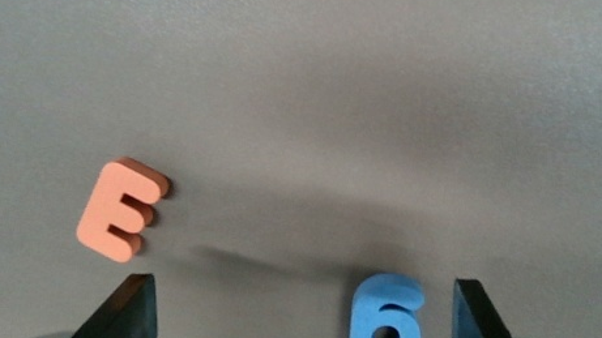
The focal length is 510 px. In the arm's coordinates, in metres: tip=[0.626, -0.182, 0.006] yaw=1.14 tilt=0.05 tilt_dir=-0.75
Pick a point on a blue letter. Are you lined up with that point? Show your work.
Blue letter: at (387, 300)
Spot straight below the gripper: (307, 285)
Offset right in the image ≈ 0.026 m
Offset up in the image ≈ -0.002 m
Image right, in the arm's axes = (cos(yaw), sin(yaw)) = (cos(1.14), sin(1.14)) = (0.418, 0.909)
Image up, in the arm's axes = (-sin(yaw), cos(yaw)) = (-0.909, 0.418)
Move = offset right · image right + offset up · image up = 0.026 · (0.418, 0.909) + (-0.002) · (-0.909, 0.418) = (0.013, 0.023) m
New position = tip + move = (0.626, -0.182) + (0.013, 0.023) = (0.639, -0.159) m
Distance to move = √(0.013² + 0.023²) = 0.026 m
Lined up (within 0.02 m)? 0.026 ≥ 0.02, so no
